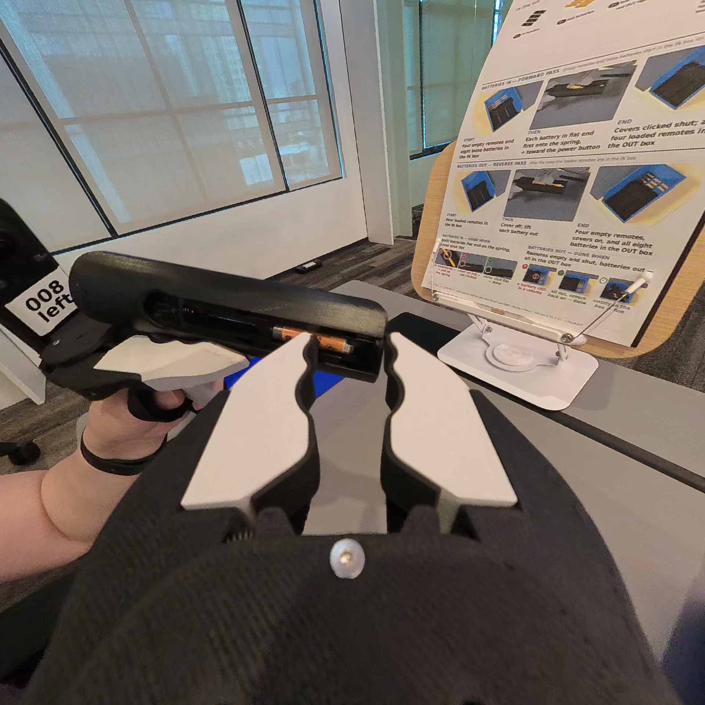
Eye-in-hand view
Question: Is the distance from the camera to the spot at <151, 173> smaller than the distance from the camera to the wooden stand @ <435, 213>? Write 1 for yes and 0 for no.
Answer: 0

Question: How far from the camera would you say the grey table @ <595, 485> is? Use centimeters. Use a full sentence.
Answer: The photo places the grey table @ <595, 485> at a depth of 35 centimetres.

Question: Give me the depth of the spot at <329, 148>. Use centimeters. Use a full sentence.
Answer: The distance from the camera to the spot at <329, 148> is 311 centimetres.

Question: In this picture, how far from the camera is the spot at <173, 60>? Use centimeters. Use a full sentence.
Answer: The z-distance from the camera to the spot at <173, 60> is 214 centimetres.

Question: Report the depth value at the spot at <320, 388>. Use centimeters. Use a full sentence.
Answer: As far as I can tell, the spot at <320, 388> is 54 centimetres from the camera.

